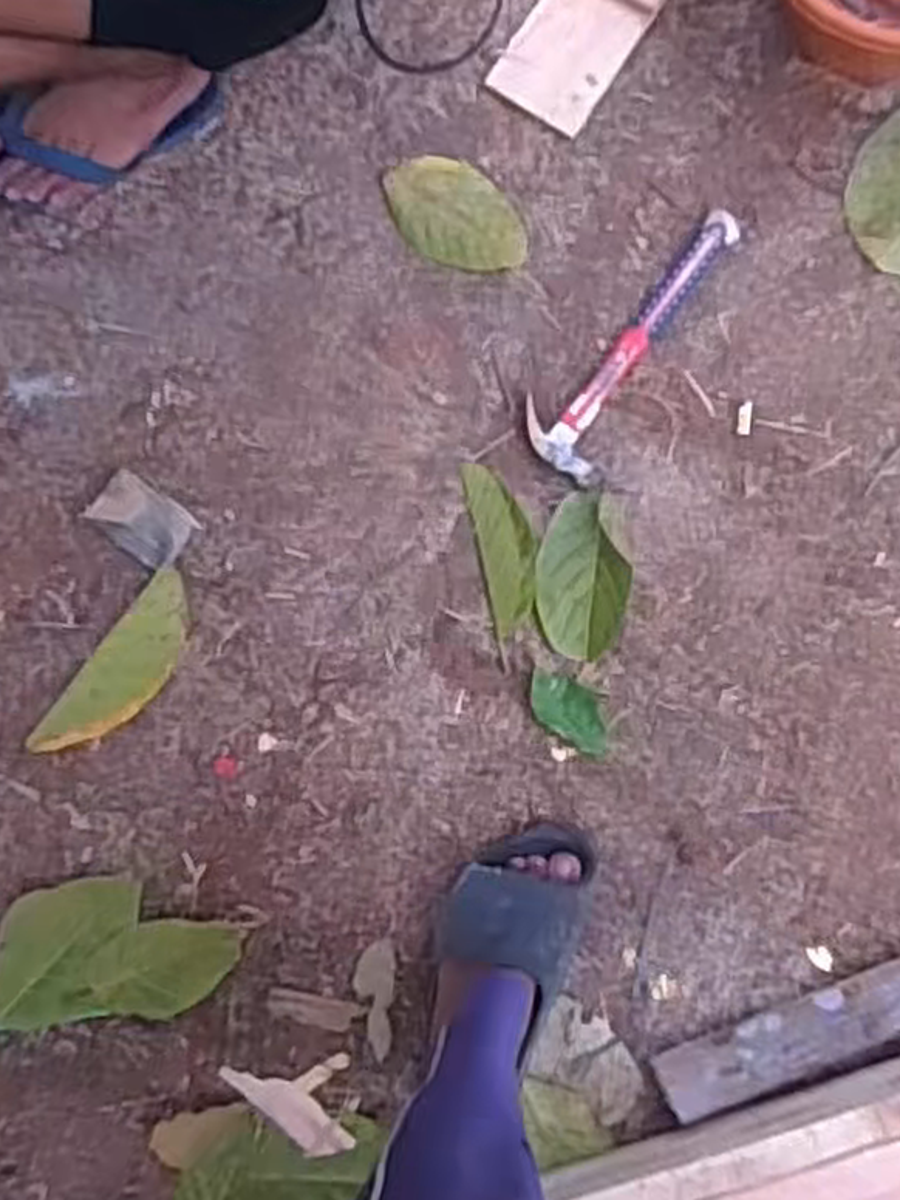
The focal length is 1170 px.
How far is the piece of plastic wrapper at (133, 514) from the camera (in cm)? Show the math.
Opposite edges: (101, 489), (184, 552)
Real span parallel to the image plane ≈ 9.6 cm
Apparent span = √((184 - 101)² + (552 - 489)²) = 104 px
Distance = focal length × real span / apparent span = 1170 × 9.6 / 104 = 108.0 cm
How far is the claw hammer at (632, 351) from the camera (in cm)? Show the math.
Opposite edges: (719, 209), (555, 471)
Real span parallel to the image plane ≈ 27.8 cm
Apparent span = √((719 - 555)² + (471 - 209)²) = 309 px
Distance = focal length × real span / apparent span = 1170 × 27.8 / 309 = 105.3 cm
